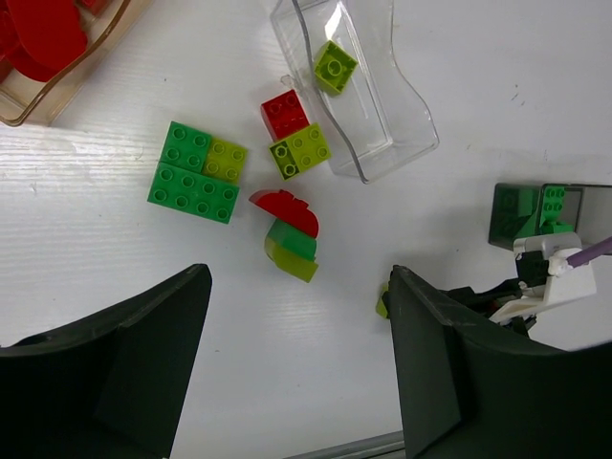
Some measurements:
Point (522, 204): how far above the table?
3.3 cm
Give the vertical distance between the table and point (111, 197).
0.0 cm
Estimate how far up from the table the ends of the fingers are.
20.0 cm
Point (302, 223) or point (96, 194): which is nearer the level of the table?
Point (96, 194)
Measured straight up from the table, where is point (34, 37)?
4.4 cm
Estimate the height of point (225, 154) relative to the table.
1.8 cm
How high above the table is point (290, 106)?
2.0 cm
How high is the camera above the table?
33.7 cm
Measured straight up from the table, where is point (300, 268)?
3.2 cm
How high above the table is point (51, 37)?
4.0 cm
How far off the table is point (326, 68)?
2.1 cm
